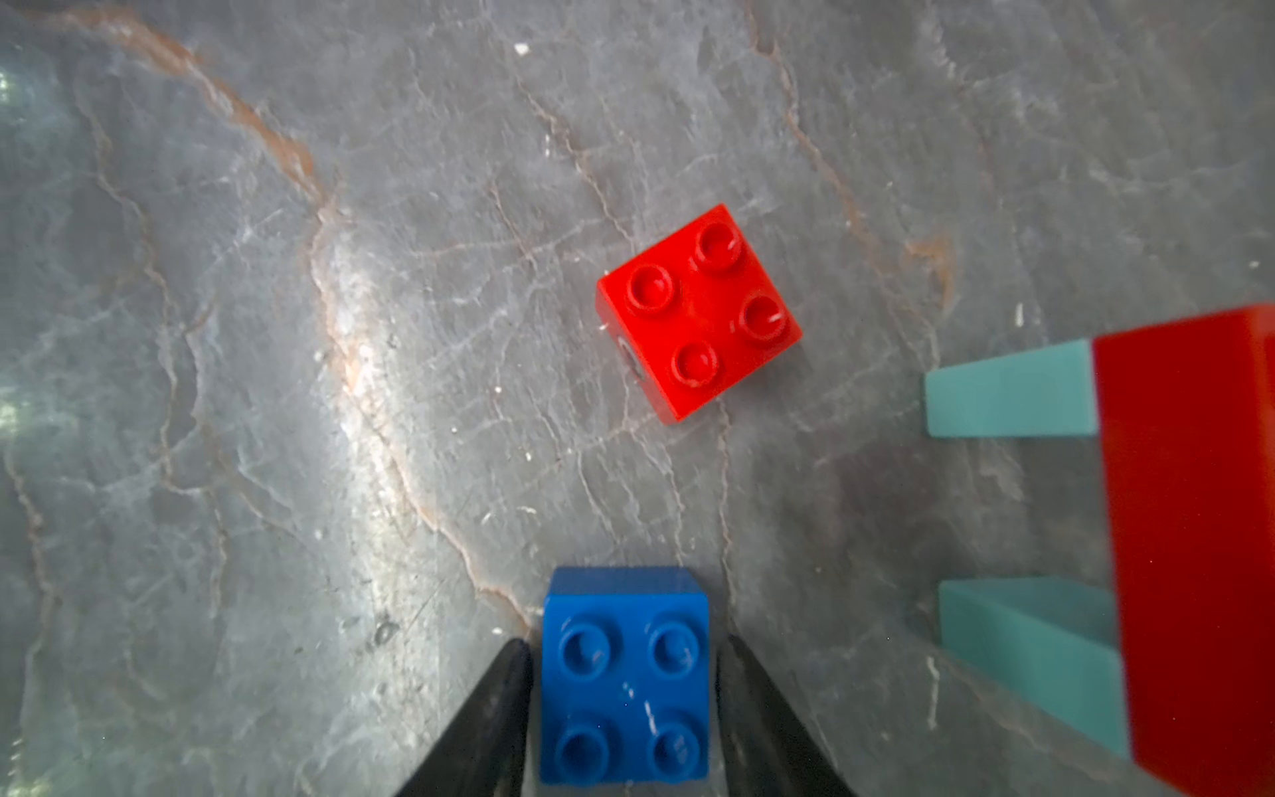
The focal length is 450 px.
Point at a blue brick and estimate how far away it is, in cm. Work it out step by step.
Pixel: (626, 618)
Opposite edges: (540, 676), (708, 676)
Apparent size = 708 − 540 = 168 px
Actual size ≈ 3.1 cm
Distance = focal length × actual size ÷ apparent size = 450 × 3.1 ÷ 168 = 8.3 cm
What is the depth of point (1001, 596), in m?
0.096
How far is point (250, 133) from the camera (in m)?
0.107
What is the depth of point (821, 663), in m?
0.105
